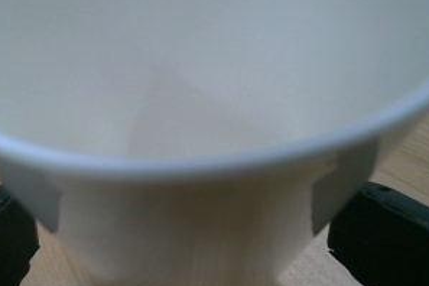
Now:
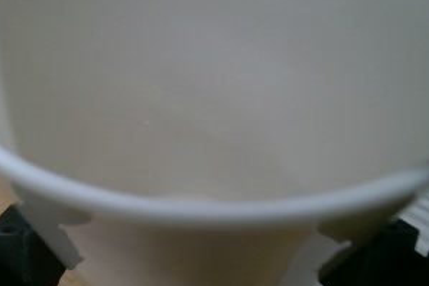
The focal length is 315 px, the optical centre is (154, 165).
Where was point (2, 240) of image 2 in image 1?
on the gripper
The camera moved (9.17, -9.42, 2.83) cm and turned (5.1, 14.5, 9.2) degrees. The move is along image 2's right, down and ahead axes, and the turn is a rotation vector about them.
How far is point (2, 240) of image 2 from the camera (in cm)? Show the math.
Match in image 1: it moves with the camera, so can't triangulate
Estimated depth ≈ 6.8 cm
